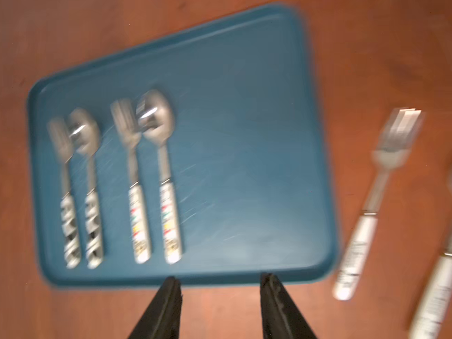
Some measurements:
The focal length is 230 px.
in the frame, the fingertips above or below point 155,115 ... below
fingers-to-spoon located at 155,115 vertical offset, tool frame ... up 0.4 centimetres
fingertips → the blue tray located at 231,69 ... 22.7 centimetres
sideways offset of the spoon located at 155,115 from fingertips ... left 8.9 centimetres
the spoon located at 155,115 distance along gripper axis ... 21.4 centimetres
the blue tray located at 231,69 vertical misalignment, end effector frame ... up 5.4 centimetres
